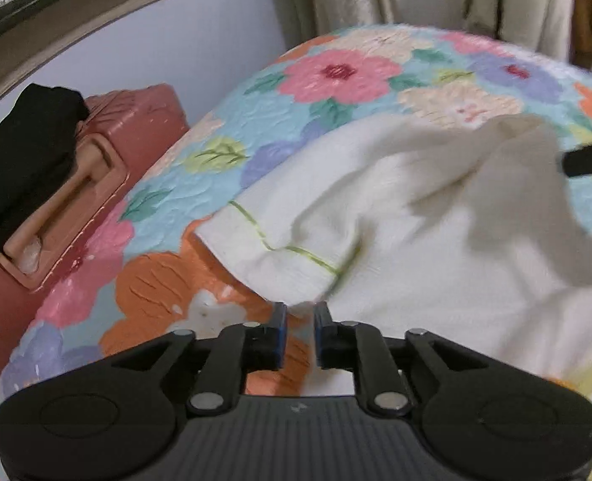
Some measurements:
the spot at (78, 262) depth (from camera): 24.4 centimeters.
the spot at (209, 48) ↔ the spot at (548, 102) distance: 76.5 centimeters.
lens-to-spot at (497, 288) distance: 16.3 centimeters.
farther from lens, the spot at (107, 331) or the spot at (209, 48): The spot at (209, 48).
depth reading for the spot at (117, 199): 32.3 centimeters.
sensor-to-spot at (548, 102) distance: 27.7 centimeters.
